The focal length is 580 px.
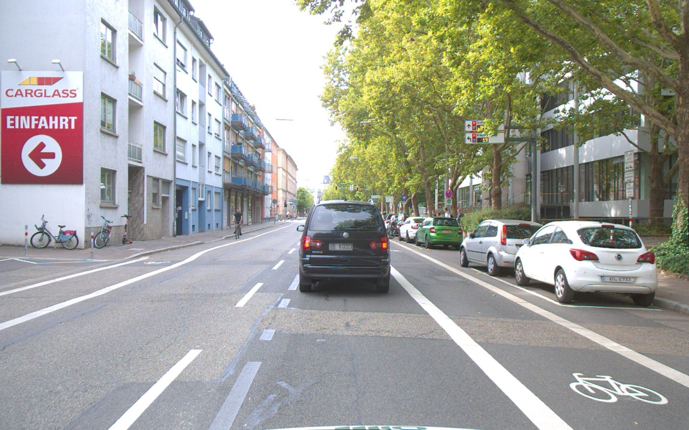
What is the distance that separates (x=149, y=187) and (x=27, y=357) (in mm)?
24115

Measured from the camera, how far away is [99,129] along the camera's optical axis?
22.9 meters

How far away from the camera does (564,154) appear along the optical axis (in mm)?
52532

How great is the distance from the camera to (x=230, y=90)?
52.3m

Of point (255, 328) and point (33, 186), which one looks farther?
point (33, 186)

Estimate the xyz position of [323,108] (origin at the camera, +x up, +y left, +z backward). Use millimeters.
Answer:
(9227, 2558, -54562)

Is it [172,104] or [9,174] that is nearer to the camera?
[9,174]

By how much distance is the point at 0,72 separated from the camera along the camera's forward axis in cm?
2158

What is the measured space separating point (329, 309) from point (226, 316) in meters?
1.69

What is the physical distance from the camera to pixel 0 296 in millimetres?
10746

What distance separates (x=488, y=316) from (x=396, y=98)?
64.0ft

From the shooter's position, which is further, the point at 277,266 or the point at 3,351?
the point at 277,266

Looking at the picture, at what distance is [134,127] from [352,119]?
22.0 m

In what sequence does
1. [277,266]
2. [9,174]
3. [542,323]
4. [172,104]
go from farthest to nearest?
[172,104] > [9,174] > [277,266] > [542,323]

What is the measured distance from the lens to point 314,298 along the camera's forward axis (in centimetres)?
1022

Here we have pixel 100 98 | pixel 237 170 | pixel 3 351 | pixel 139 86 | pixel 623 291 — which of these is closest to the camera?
pixel 3 351

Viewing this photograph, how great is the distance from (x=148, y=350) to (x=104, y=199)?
21608 millimetres

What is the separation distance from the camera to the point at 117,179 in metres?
24.9

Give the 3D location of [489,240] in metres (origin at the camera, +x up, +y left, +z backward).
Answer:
(-0.76, -3.78, -15.74)

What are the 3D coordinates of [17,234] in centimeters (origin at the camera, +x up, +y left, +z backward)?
(-83, 1241, -2161)

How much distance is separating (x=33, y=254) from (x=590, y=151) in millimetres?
41281

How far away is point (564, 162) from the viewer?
5238 cm

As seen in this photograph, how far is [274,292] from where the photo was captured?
35.8ft
